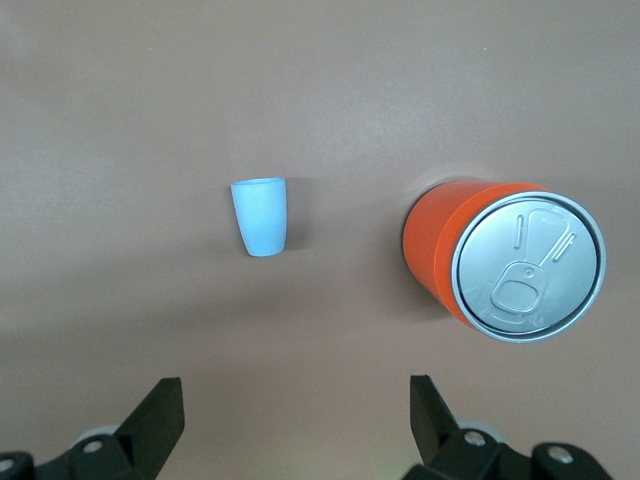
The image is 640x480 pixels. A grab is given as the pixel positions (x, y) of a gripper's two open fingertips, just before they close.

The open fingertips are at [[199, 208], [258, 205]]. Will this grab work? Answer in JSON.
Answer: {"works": false, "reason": "finger_hits_object"}

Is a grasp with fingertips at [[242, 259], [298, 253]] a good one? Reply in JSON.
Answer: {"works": false, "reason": "slips"}

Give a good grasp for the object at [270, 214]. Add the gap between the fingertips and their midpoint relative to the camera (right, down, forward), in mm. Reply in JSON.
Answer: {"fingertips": [[231, 222], [294, 215]], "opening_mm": 90, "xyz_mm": [-84, -32, 550]}

